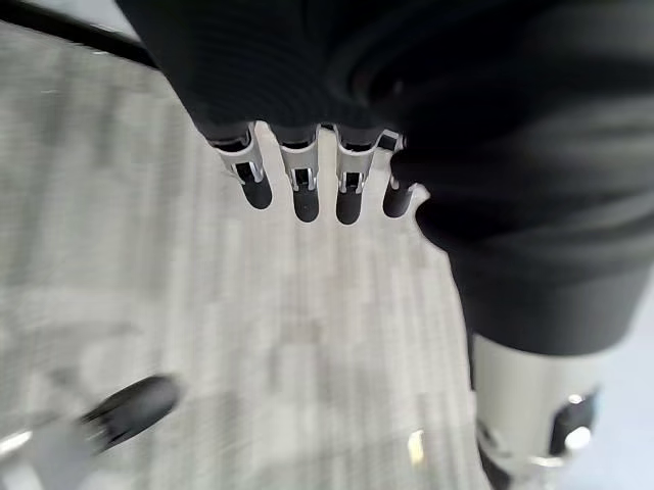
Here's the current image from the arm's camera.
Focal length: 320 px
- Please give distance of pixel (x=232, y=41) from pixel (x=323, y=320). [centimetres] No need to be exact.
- 67 cm.
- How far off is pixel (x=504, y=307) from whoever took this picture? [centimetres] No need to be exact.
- 7 cm.
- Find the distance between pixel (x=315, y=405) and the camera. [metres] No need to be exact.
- 0.64 m.
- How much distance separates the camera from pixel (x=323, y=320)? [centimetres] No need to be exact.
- 71 cm.
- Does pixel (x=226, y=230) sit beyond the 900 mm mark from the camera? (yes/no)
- No.
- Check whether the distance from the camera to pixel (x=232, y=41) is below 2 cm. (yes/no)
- No.
